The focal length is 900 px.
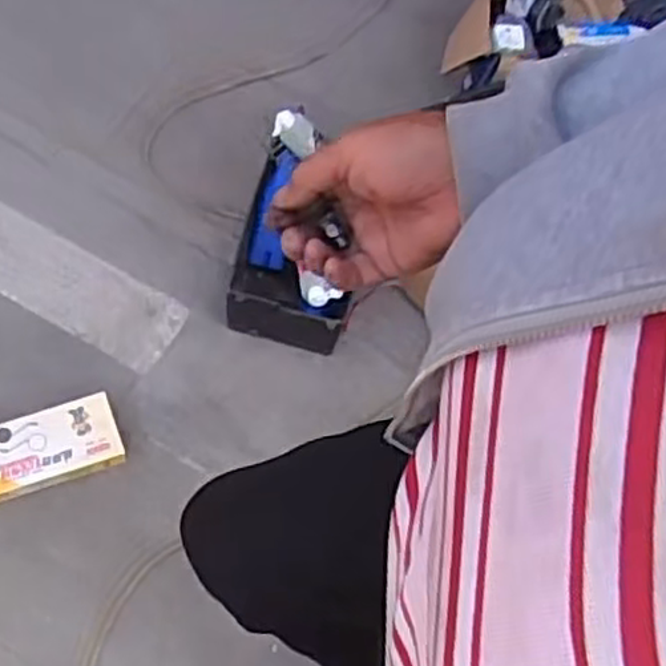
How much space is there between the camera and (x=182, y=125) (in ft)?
5.926

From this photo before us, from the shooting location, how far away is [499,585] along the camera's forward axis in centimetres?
24.9

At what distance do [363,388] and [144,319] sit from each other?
0.396 m

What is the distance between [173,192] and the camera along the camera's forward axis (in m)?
1.728

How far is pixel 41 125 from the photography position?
1723 mm

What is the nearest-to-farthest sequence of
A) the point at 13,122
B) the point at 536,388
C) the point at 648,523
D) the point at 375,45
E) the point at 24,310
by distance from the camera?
1. the point at 648,523
2. the point at 536,388
3. the point at 24,310
4. the point at 13,122
5. the point at 375,45

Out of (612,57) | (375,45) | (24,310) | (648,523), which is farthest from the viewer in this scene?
(375,45)

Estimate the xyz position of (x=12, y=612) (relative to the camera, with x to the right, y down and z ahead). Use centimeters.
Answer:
(-48.0, 41.8, 125.7)

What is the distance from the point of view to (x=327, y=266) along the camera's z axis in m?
0.508

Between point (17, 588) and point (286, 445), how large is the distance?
496mm

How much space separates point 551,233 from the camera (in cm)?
28.3

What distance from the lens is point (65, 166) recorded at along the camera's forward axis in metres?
1.697

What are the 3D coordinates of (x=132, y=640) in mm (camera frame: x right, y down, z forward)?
(-293, 450, 1247)

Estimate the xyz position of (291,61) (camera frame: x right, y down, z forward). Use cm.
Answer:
(-9.5, -54.1, 193.1)

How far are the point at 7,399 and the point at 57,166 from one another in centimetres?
50.3

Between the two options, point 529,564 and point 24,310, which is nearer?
point 529,564

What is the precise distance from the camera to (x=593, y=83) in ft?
1.530

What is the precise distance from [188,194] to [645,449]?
1571 mm

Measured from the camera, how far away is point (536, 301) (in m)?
0.268

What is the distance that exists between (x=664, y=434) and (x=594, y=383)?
0.074 ft

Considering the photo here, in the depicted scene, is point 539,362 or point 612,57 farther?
point 612,57

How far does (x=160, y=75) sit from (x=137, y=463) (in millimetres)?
857
